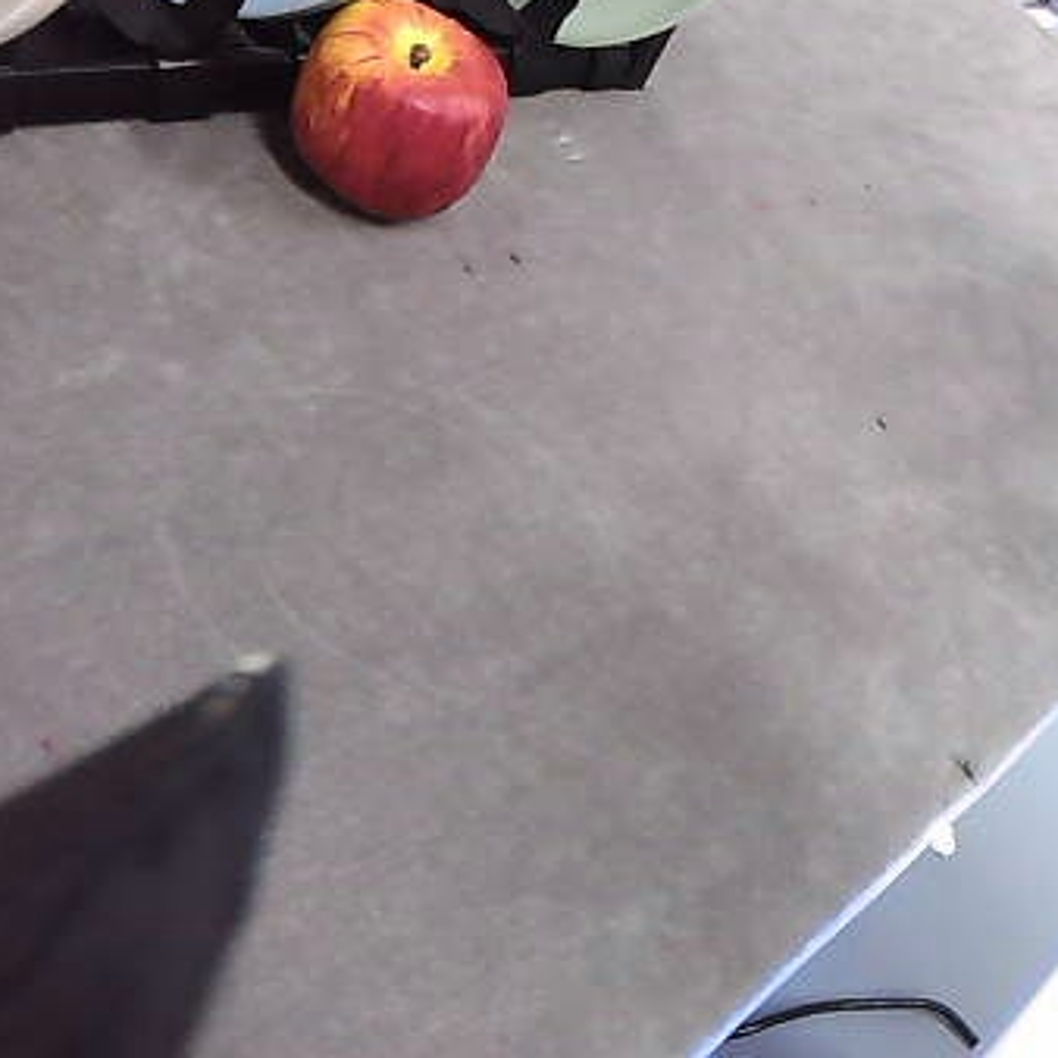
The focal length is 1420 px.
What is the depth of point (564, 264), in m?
0.56
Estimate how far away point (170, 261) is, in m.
0.45
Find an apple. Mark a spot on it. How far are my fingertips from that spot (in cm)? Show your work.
Where the fingertips would meet: at (707, 699), depth ≈ 13.3 cm
Apple: at (405, 98), depth ≈ 47.5 cm
Forward = object depth − fingertip depth = 47.5 − 13.3 = 34.2 cm
Right of the fingertips ≈ -10.1 cm
Down from the fingertips ≈ -13.2 cm
Straight-line distance = √(forward² + right² + down²) = √(34.2² + (-10.1)² + (-13.2)²) = 38.0 cm
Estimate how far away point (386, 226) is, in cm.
51.6
